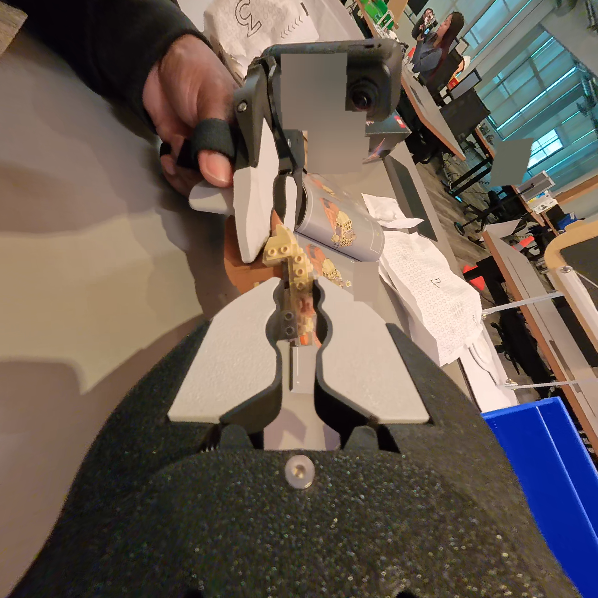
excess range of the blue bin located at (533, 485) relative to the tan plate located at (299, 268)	16.9 centimeters
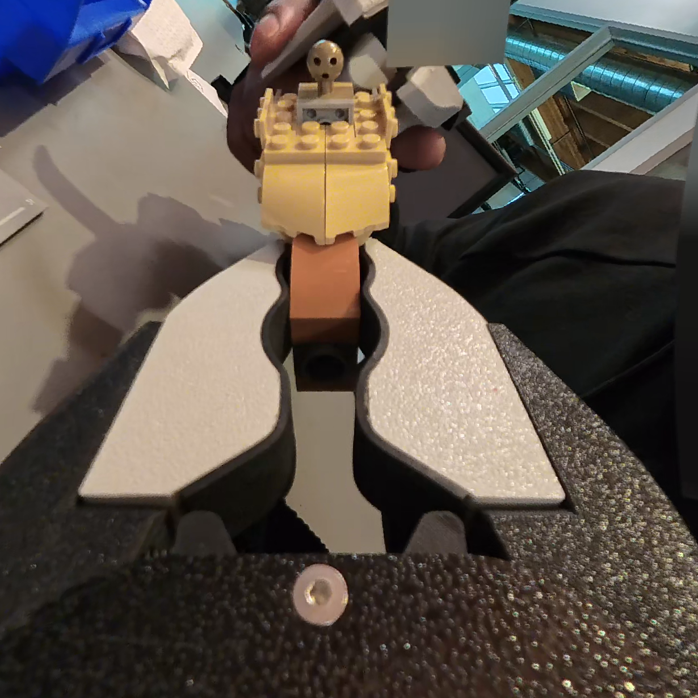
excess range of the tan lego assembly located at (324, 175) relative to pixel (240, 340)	2.1 centimeters
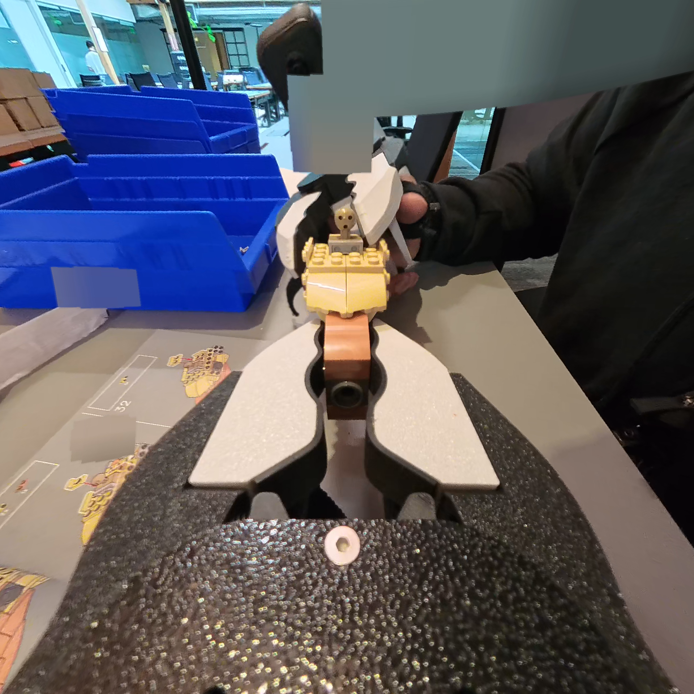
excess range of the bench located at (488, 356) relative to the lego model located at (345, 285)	13.4 centimeters
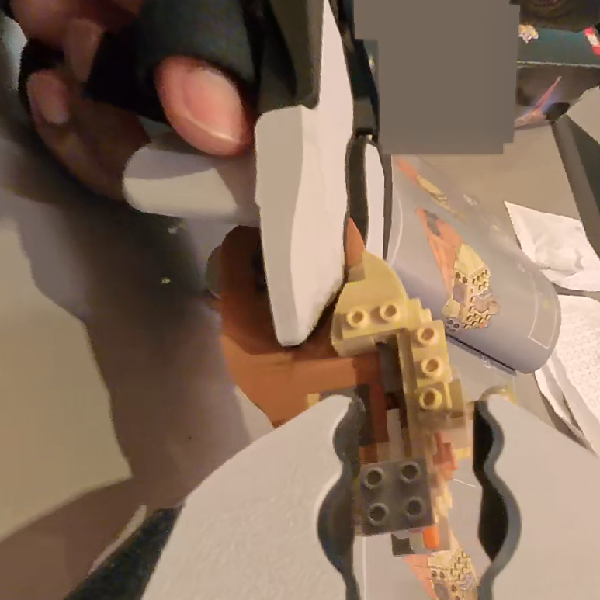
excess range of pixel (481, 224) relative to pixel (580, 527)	33.3 centimeters
